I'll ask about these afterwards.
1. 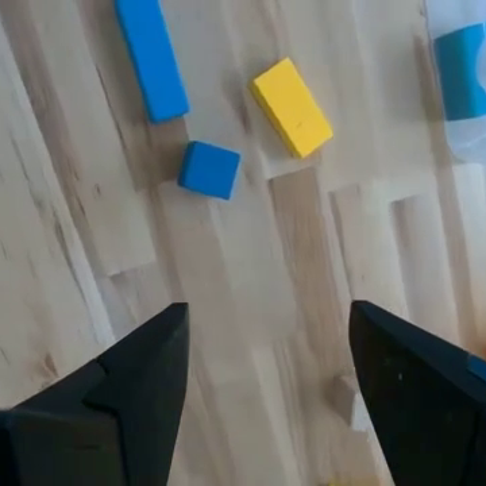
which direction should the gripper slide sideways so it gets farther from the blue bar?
Right

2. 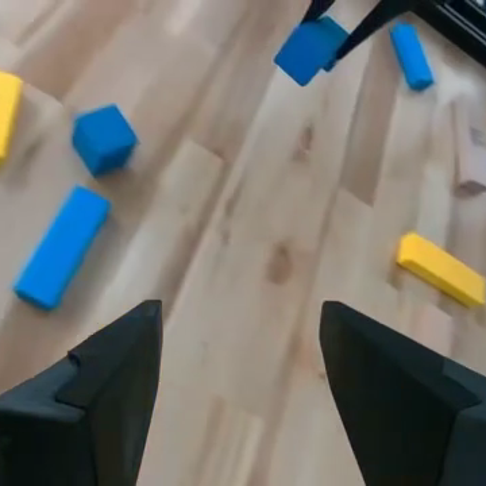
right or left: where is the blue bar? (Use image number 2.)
Left

